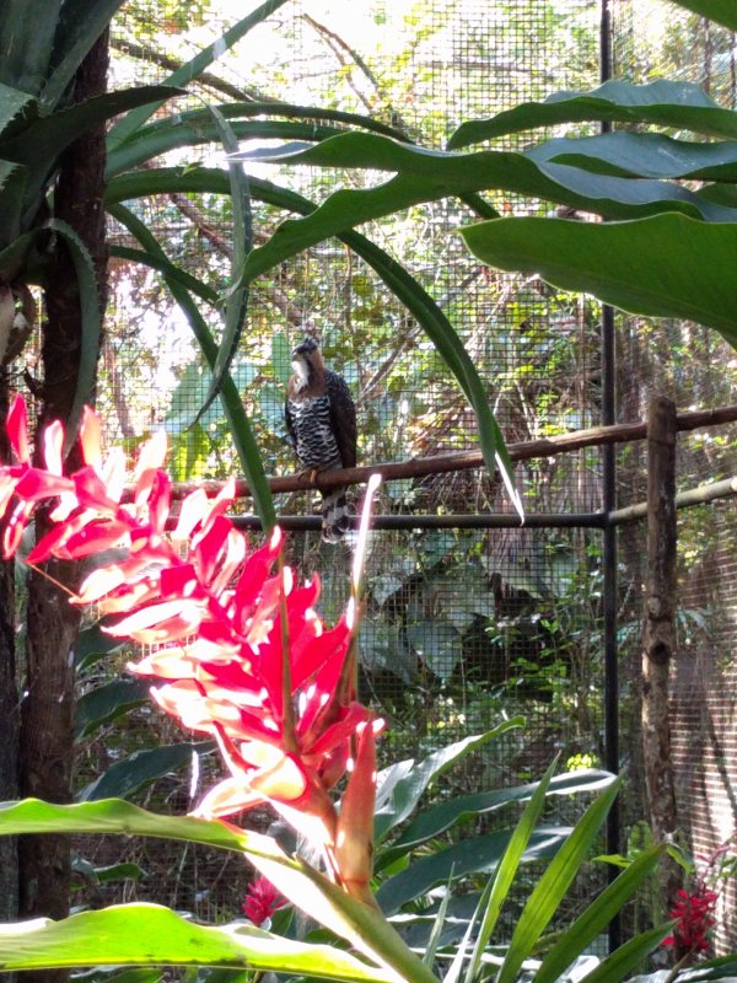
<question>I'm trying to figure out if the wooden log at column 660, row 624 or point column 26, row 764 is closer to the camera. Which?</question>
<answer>Point column 26, row 764</answer>
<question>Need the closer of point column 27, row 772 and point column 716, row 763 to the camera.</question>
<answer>Point column 27, row 772</answer>
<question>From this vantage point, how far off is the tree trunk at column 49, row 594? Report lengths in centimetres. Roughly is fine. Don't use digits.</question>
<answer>Three hundred ninety-seven centimetres</answer>
